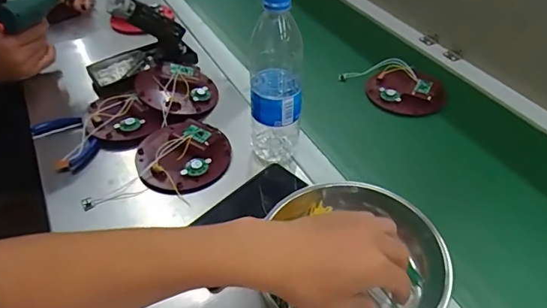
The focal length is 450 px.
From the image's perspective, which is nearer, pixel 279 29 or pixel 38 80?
pixel 279 29

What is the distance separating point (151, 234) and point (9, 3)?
51.4 centimetres

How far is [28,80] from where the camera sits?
76.3 centimetres

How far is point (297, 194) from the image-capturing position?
19.92 inches

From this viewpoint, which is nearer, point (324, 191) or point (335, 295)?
point (335, 295)

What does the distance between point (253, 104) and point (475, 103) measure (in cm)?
53.3

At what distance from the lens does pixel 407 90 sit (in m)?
0.67

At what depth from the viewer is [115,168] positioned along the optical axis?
1.949ft

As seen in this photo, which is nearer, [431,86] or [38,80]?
[431,86]

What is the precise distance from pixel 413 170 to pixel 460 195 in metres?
0.12

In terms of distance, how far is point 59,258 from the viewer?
37.7 centimetres

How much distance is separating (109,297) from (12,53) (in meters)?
0.52

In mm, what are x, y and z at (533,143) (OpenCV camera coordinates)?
(503, -20, 844)

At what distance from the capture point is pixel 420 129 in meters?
0.94

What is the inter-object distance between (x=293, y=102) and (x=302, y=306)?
0.802 ft

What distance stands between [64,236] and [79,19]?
662 mm

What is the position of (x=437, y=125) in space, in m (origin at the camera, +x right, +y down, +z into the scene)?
(0.350, -0.062, 0.935)

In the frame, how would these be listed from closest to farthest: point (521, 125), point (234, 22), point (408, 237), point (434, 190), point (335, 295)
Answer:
1. point (335, 295)
2. point (408, 237)
3. point (521, 125)
4. point (434, 190)
5. point (234, 22)

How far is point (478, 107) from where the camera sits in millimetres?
867

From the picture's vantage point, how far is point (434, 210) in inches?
40.18

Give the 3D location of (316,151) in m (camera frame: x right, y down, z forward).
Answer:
(0.059, -0.004, 0.606)

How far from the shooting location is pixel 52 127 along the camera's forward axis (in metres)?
0.66

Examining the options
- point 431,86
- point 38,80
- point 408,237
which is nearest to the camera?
point 408,237
